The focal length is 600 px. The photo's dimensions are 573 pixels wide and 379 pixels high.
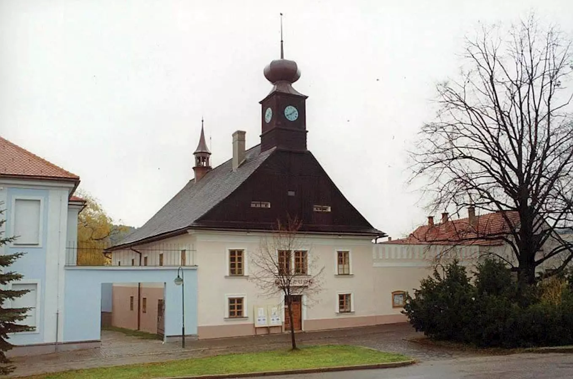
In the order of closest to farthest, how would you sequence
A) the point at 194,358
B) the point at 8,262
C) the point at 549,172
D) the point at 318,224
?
the point at 8,262 → the point at 194,358 → the point at 549,172 → the point at 318,224

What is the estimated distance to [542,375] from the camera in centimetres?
1501

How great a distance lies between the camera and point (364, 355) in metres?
19.8

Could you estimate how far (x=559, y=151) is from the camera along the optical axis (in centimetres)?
2561

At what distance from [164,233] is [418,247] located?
14171 mm

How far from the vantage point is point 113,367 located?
59.9 feet

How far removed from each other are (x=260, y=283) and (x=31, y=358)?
10556mm

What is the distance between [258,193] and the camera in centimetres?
2958

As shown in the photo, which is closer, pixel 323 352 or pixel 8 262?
pixel 8 262

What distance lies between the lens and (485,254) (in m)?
31.7

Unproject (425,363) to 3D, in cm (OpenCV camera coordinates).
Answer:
(436, 545, 1877)

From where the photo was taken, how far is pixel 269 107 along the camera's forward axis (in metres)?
33.0

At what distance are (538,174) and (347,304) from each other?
1132cm

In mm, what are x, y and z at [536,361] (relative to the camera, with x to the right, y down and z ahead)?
(7597, 5207, 18141)

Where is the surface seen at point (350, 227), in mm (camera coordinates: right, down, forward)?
(3370, 1978, 31375)

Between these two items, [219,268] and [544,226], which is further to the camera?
[544,226]

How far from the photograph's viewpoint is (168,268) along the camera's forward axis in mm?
25812

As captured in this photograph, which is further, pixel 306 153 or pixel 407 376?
pixel 306 153

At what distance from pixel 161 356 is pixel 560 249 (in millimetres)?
18207

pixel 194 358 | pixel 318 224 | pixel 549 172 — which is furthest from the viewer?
pixel 318 224

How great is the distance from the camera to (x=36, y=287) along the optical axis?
2294 centimetres

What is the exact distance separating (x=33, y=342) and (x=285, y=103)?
676 inches

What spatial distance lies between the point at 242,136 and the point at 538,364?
2139 cm
